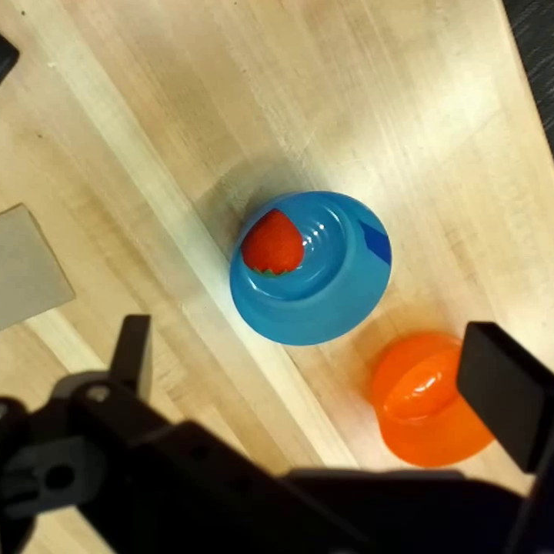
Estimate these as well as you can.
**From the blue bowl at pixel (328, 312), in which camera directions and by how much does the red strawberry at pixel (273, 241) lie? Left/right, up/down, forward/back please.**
50 millimetres left; 52 millimetres up; 51 millimetres back

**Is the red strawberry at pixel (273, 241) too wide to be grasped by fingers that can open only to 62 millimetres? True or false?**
false

